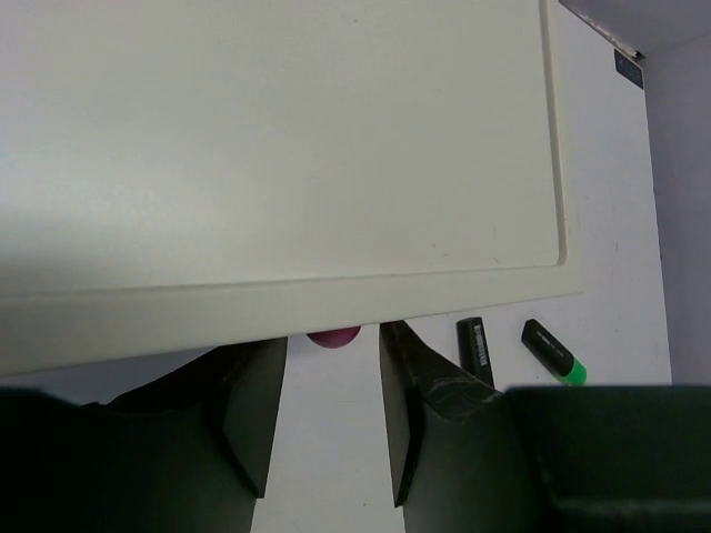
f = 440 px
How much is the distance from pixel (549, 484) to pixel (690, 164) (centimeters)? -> 84.9
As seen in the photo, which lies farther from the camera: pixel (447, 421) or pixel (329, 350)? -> pixel (329, 350)
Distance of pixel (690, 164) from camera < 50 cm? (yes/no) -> No.
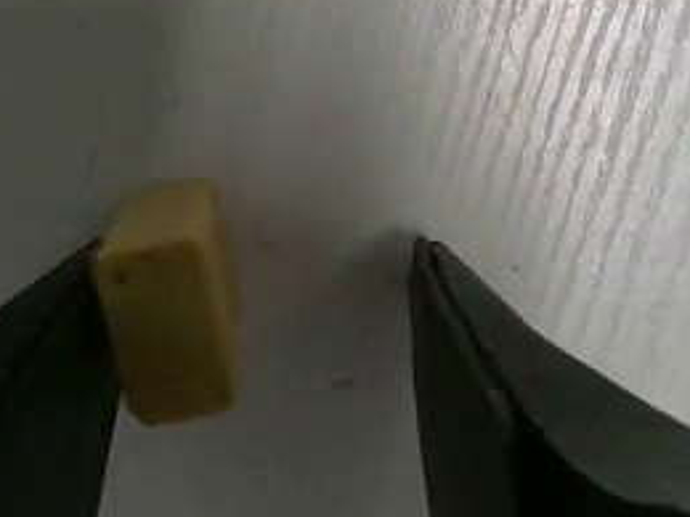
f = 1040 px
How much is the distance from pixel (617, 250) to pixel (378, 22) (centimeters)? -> 4.8
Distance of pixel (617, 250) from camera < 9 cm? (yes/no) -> No.
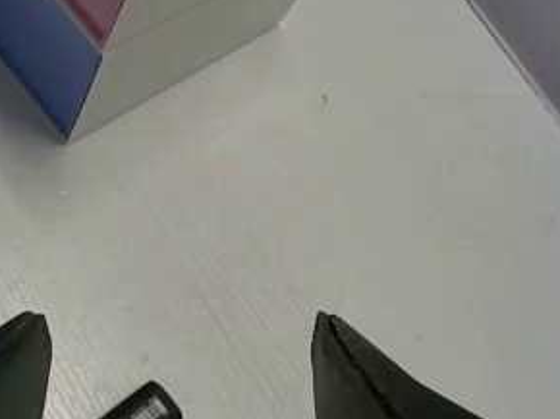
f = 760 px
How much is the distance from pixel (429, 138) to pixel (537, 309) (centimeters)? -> 12.6
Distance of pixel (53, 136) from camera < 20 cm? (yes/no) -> No.
